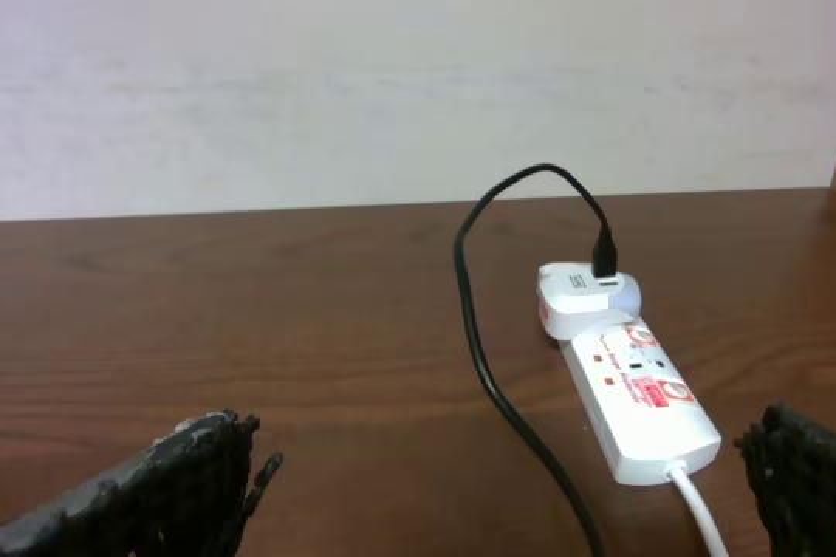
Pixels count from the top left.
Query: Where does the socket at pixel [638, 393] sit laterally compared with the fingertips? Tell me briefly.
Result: 8.6 cm right.
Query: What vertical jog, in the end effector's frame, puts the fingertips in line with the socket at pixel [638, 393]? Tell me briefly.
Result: It's 11.6 cm down in the gripper's frame.
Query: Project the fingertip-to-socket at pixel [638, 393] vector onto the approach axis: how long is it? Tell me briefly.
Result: 17.1 cm or so.
